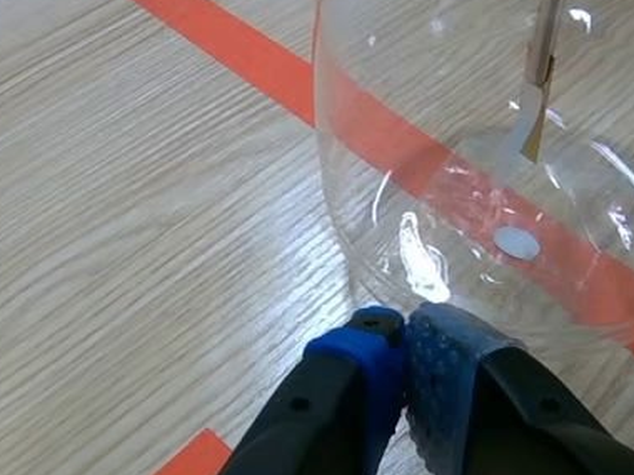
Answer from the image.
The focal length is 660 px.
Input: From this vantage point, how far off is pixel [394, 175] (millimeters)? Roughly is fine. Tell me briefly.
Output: Close to 189 millimetres.
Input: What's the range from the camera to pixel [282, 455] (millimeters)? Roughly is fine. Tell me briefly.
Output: The depth is 75 millimetres.
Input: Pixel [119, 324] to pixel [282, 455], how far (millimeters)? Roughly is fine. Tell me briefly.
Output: I get 108 millimetres.
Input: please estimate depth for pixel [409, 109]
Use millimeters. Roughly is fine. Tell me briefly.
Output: 206 millimetres from the camera.
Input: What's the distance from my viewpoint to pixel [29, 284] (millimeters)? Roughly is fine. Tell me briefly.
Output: Its depth is about 186 millimetres.
